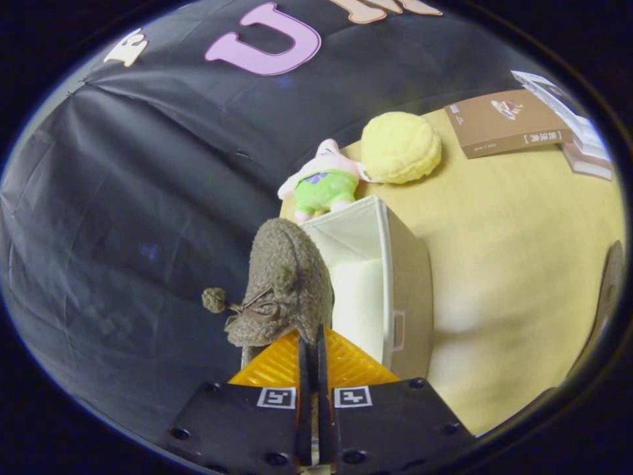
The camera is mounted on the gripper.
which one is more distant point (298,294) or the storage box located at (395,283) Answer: storage box located at (395,283)
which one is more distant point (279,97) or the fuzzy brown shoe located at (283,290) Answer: point (279,97)
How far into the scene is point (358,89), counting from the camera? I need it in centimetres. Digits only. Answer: 49
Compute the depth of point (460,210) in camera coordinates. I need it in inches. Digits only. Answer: 11
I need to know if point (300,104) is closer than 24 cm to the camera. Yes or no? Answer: No
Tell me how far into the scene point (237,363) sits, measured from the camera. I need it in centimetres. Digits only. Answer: 69
